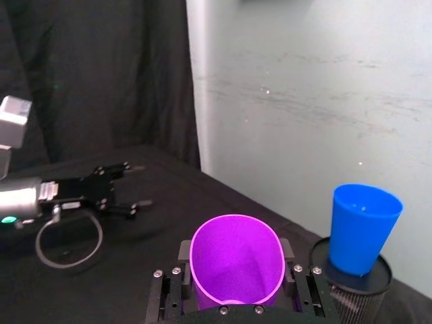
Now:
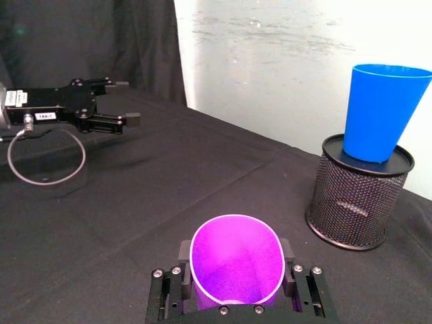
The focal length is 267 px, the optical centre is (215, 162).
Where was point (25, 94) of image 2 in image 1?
[57, 185]
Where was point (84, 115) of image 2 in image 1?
[103, 206]
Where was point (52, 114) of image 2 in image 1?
[77, 203]
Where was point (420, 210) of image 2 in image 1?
[413, 309]
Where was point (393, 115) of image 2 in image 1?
[367, 242]
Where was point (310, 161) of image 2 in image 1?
[307, 242]
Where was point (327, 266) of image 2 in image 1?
out of view
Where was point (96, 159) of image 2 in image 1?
[111, 232]
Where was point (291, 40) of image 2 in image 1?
[298, 108]
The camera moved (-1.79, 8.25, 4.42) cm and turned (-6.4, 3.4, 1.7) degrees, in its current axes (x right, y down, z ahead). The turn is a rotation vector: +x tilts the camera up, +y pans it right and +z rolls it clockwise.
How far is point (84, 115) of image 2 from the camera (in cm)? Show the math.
In image 1: (103, 206)
Lens distortion: small
Without the rotation = (103, 206) rotated by (6.4, -3.4, -1.7) degrees = (86, 180)
Parallax in y = 180 - 115 = 65 px
Pixels from centre = 180 - 162 = 18 px
Depth = (focal length · move down - pixels from centre · move ahead) / parallax = (267 · 8.25 - 18 · 4.42) / 65 = (2202.75 - 79.56) / 65 = 2123.19 / 65 = 32.7 cm
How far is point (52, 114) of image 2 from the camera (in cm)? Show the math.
In image 1: (77, 203)
Lens distortion: small
Without the rotation = (77, 203) rotated by (6.4, -3.4, -1.7) degrees = (59, 178)
Parallax in y = 178 - 114 = 64 px
Pixels from centre = 178 - 162 = 16 px
Depth = (focal length · move down - pixels from centre · move ahead) / parallax = (267 · 8.25 - 16 · 4.42) / 64 = (2202.75 - 70.72) / 64 = 2132.03 / 64 = 33.3 cm
